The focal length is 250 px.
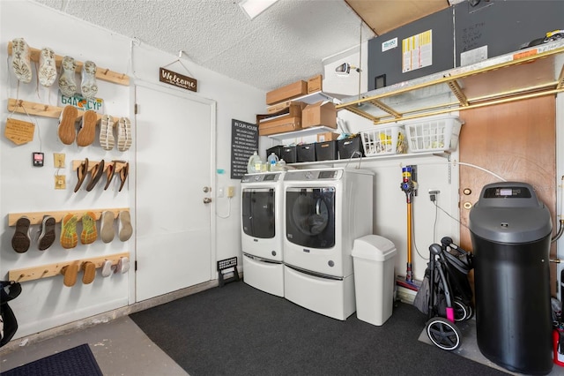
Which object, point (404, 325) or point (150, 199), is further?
point (150, 199)

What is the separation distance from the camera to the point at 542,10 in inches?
52.9

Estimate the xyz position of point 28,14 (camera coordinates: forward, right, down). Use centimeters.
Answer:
(189, -190, -130)

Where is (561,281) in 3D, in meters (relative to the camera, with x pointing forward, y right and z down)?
(1.62, 1.80, 0.60)

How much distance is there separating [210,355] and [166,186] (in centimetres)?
163

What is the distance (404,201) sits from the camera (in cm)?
251

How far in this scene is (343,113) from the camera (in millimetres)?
3033

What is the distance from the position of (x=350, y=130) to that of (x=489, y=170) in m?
1.37

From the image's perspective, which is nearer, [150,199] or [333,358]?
[333,358]

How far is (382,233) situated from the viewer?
2.64m

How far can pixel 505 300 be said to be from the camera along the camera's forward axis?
1477 mm

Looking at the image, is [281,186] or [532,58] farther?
[281,186]

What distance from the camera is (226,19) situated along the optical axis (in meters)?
2.15

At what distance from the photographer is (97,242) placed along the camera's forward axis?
7.18ft

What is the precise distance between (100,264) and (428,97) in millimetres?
3049

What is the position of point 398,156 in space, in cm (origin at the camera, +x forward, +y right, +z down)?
(234, 108, -29)

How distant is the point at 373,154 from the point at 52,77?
2670 mm

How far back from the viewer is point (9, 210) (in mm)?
1821

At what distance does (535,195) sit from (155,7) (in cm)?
302

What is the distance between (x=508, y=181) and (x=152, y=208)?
3066mm

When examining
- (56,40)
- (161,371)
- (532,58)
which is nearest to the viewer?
(532,58)

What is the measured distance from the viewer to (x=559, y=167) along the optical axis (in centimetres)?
177

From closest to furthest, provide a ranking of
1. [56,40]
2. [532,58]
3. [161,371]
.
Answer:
[532,58], [161,371], [56,40]
